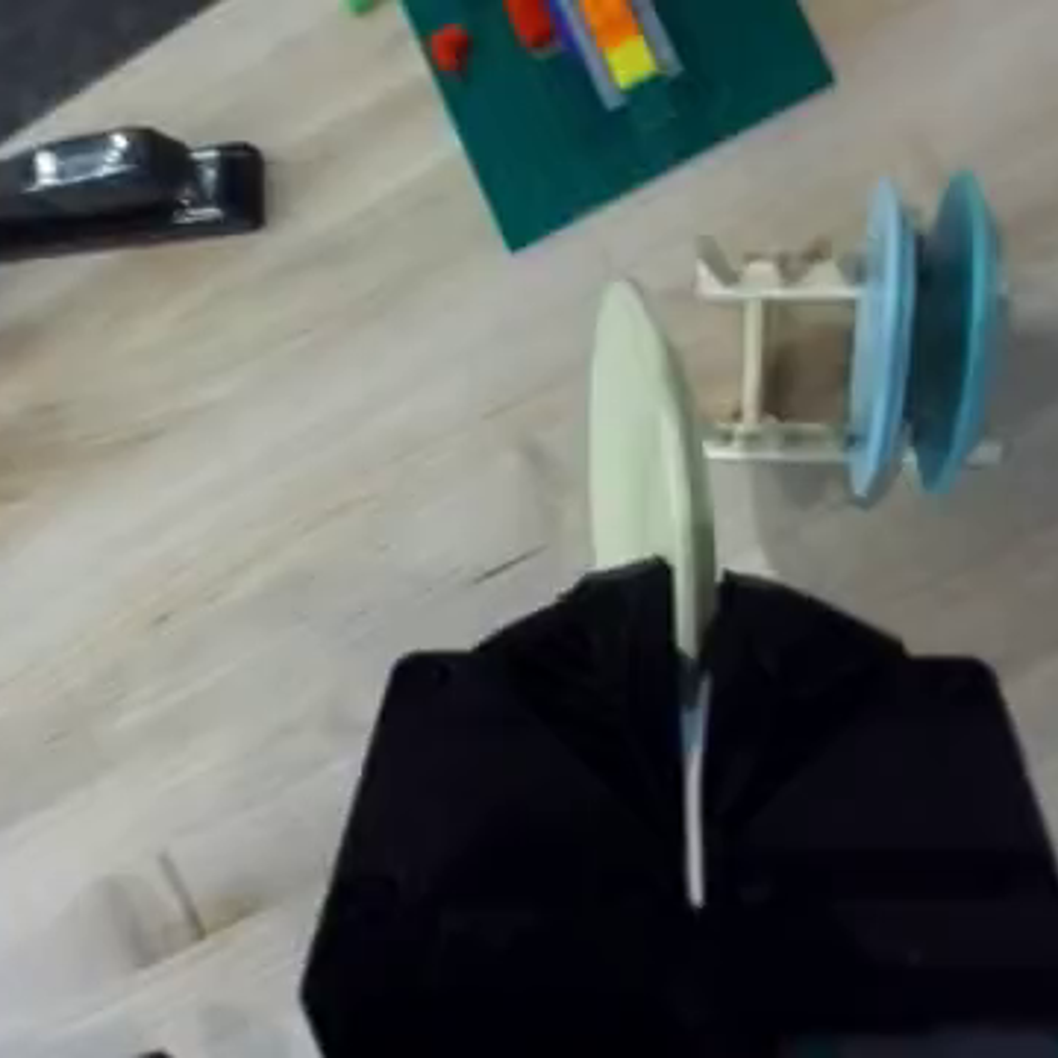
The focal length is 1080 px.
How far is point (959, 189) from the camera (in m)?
0.352
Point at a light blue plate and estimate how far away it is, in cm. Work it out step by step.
Position in the image: (886, 310)
Edges: (868, 504), (897, 194)
Span in pixels = √((897 − 868)² + (504 − 194)²) = 311 px
True span ≈ 10.3 cm
Distance from the camera = focal length × true span ÷ span in pixels = 1080 × 10.3 ÷ 311 = 35.8 cm
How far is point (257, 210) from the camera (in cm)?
51.1
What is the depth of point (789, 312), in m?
0.457
